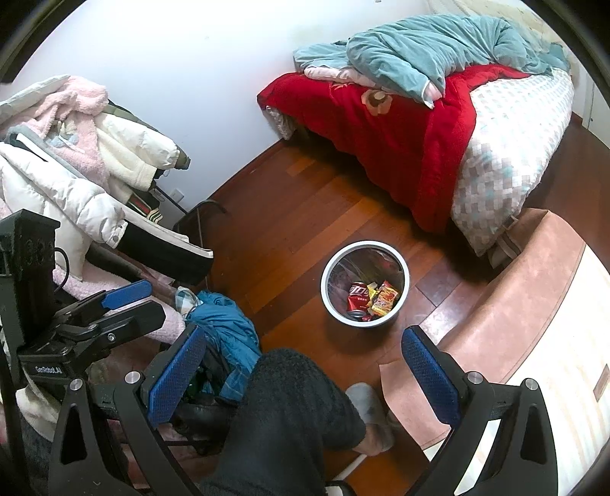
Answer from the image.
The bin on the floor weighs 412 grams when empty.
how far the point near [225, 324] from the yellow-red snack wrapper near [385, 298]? approximately 57.9 cm
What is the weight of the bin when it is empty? The bin weighs 412 grams when empty.
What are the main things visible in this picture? A bed with bedding, a pile of clothes, a bin with colorful packaging in it, a person's leg, a wooden floor and parts of a gripper.
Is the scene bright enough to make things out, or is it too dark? Bright enough
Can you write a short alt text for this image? A wide-angle view of a bedroom with a bin on the wooden floor, a bed behind it and clothes piled on the left.
